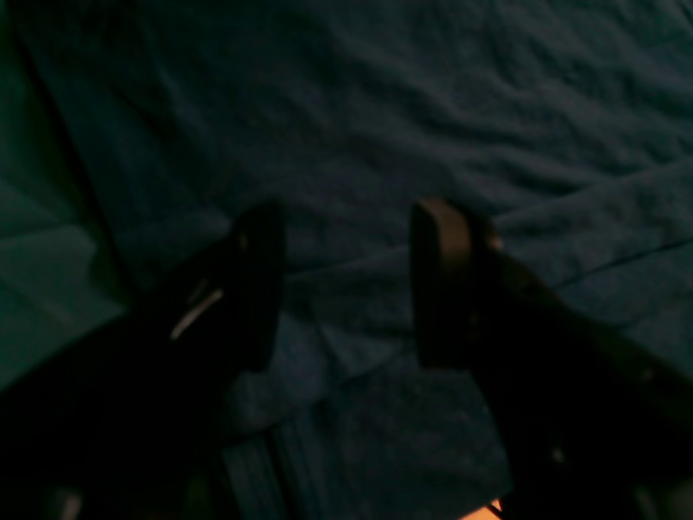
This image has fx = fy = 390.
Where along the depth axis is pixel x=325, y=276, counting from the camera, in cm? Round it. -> 18 cm.
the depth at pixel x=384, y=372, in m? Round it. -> 0.18 m.
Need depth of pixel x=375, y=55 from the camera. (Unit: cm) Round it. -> 20 cm.
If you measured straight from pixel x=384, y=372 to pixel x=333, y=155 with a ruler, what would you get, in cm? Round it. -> 11 cm.
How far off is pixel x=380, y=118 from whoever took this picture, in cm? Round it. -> 19 cm.
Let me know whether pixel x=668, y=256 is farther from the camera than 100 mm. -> Yes.
